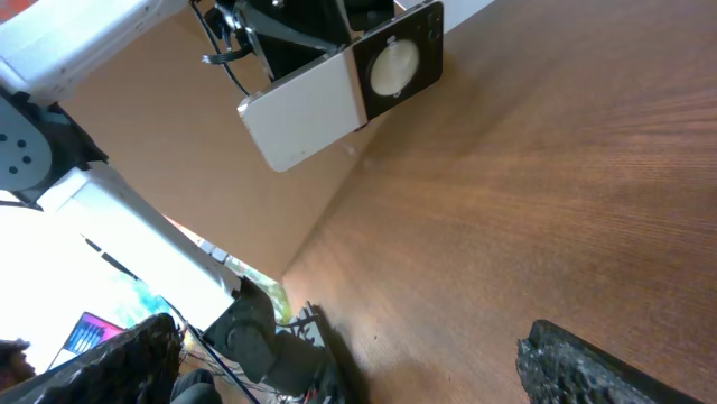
Which one is more in the foreground, the point at (146, 322) or the point at (236, 332)?
Options: the point at (146, 322) | the point at (236, 332)
-> the point at (146, 322)
Which one's further back, the point at (297, 102) or the point at (226, 375)?
Options: the point at (226, 375) | the point at (297, 102)
-> the point at (226, 375)
Measure the straight-line distance from the point at (226, 375) to the point at (297, 102).
Options: 349.2 centimetres | 73.8 centimetres | 33.9 centimetres | 160.5 centimetres
-> 33.9 centimetres
Check whether the distance from the camera to the point at (667, 328) is below 35 centimetres.
Options: Yes | No
-> Yes
Please identify which of the point at (453, 211) and the point at (680, 79) is nearest the camera.
Options: the point at (680, 79) | the point at (453, 211)
-> the point at (680, 79)
